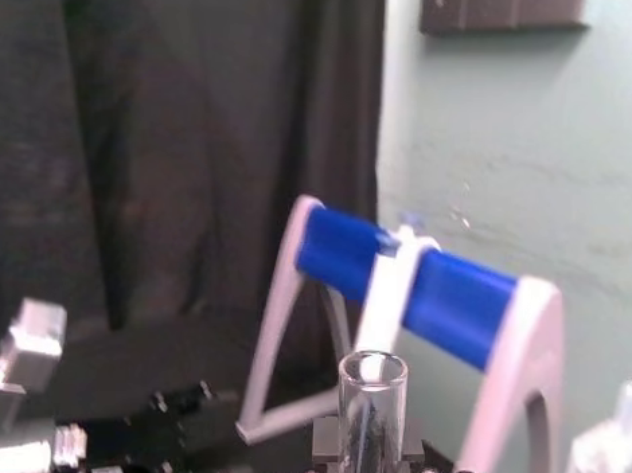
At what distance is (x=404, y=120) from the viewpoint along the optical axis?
3.127 ft

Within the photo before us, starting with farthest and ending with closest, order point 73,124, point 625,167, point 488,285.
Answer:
point 73,124
point 625,167
point 488,285

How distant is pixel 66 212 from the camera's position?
0.754 m

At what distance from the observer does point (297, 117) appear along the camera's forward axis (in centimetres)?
86.1

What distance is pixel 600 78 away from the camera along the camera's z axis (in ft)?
2.208

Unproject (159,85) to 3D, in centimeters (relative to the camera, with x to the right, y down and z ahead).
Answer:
(-22.6, -21.8, 78.2)

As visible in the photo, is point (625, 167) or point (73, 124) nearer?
point (625, 167)

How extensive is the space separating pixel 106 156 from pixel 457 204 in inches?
21.83

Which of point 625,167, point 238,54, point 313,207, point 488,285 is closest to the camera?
point 488,285

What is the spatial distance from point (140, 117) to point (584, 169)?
0.624 metres

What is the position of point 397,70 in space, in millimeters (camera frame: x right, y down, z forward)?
(143, -291, 946)

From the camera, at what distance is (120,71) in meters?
0.750

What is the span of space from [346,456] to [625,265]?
2.189 ft

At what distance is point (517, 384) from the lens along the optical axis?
34.4cm

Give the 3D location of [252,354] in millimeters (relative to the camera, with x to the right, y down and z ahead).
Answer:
(-96, 179, 794)

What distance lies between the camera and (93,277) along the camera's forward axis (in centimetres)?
80.3

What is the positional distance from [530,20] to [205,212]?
55.4 cm

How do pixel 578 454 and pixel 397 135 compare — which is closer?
pixel 578 454

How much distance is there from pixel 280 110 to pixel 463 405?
0.609 m

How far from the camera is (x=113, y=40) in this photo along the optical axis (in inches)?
28.86

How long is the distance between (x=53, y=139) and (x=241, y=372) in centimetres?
40.6

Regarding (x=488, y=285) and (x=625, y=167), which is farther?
(x=625, y=167)

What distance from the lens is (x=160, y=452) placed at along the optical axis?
0.417 metres
